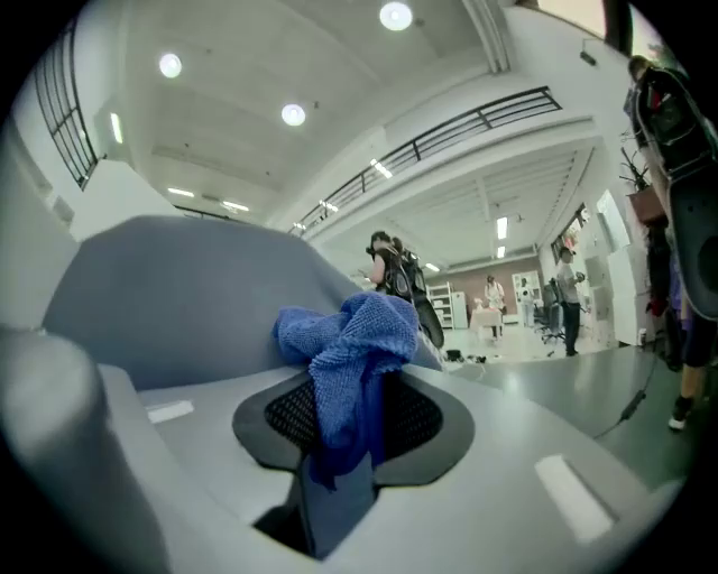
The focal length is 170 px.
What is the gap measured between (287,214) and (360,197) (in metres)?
4.742

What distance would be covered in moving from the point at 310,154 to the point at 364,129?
2086 mm

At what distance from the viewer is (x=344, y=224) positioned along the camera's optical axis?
128.82 inches

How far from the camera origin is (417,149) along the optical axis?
7.920 ft

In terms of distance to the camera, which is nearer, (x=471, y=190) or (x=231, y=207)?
(x=471, y=190)

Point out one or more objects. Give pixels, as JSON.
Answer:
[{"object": "cloth", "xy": [347, 348]}]

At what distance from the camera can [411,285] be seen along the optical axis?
50.31 inches

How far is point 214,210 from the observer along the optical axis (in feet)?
19.600

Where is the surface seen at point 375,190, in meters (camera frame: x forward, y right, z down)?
(2.672, 0.271, -1.578)

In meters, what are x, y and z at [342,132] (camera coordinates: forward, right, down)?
(3.602, -0.443, -3.967)

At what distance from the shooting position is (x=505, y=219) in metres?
2.547

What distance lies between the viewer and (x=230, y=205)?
6.076 m

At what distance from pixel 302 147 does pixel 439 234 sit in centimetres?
483.3

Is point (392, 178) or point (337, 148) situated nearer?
point (392, 178)

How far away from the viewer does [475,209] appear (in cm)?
284.1

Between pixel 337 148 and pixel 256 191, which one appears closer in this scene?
pixel 337 148

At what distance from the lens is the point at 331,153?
409.4 cm

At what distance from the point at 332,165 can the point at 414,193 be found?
10.566 feet
